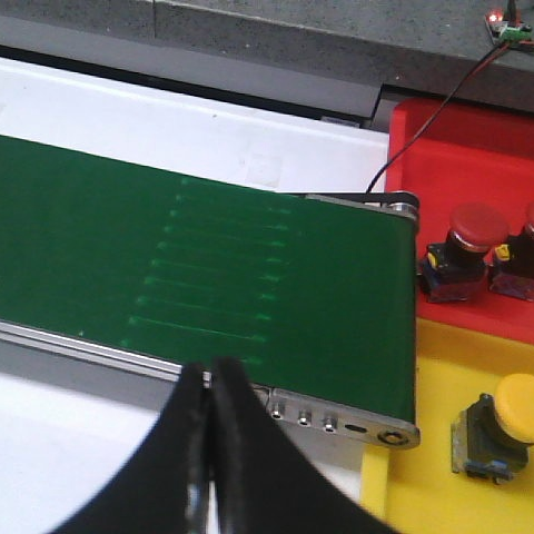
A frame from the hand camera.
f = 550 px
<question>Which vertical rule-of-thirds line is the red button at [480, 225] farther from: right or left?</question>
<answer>left</answer>
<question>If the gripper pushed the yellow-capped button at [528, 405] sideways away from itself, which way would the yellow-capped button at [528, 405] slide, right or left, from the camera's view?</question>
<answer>right</answer>
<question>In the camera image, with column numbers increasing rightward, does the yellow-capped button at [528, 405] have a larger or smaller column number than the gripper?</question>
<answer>larger</answer>
